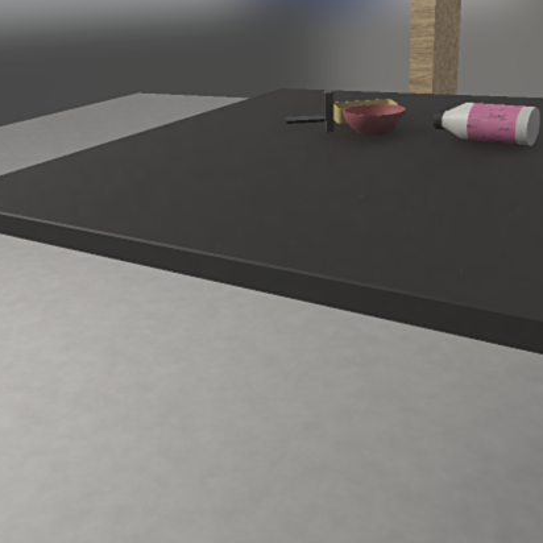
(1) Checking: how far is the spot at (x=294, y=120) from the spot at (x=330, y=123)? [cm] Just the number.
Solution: 10
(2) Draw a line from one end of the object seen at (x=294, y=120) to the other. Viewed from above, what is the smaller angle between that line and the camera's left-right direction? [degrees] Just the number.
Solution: 2
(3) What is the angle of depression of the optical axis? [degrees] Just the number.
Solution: 23
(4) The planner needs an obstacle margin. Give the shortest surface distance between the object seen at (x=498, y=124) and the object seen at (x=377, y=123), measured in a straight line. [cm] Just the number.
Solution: 5
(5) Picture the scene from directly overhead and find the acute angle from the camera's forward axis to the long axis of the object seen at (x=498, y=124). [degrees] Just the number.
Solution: 52
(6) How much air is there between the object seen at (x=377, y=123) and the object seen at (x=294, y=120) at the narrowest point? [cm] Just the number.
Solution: 8
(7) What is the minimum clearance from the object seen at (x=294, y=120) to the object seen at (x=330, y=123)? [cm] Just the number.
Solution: 7
